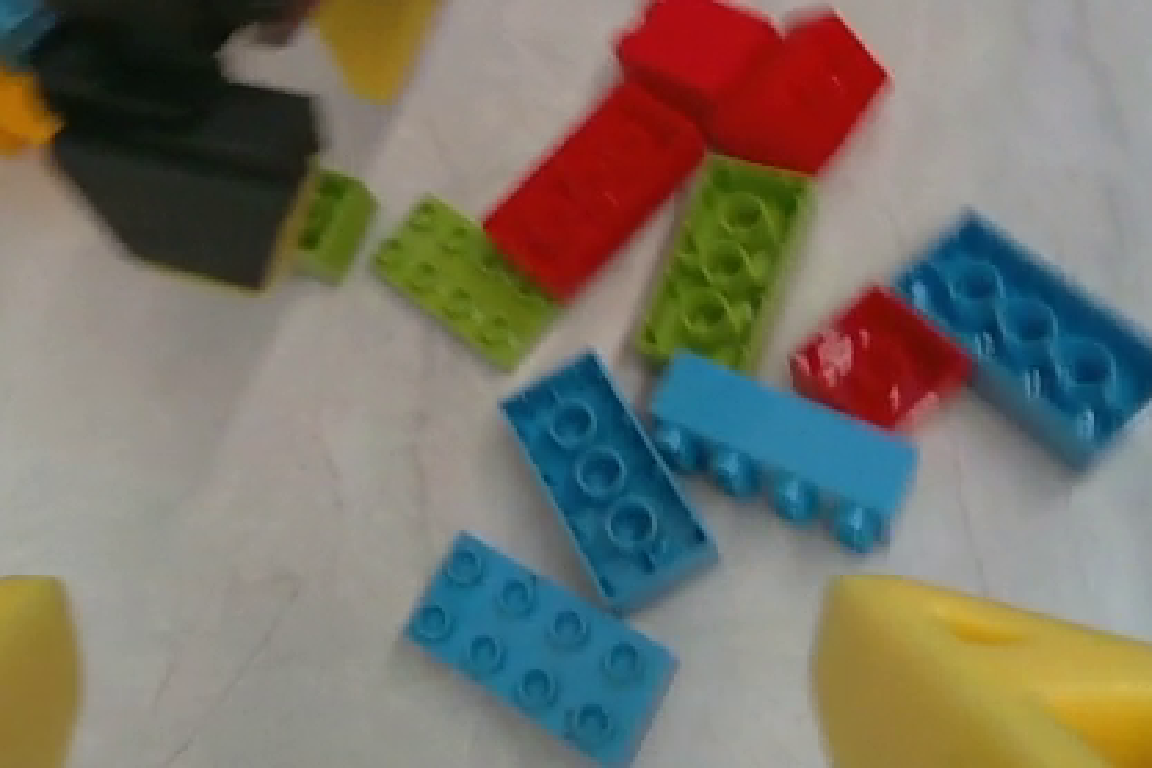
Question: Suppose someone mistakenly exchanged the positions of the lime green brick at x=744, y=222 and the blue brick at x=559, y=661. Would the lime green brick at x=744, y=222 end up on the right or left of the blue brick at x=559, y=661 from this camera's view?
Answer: left

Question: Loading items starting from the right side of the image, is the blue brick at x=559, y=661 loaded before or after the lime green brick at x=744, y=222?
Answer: after

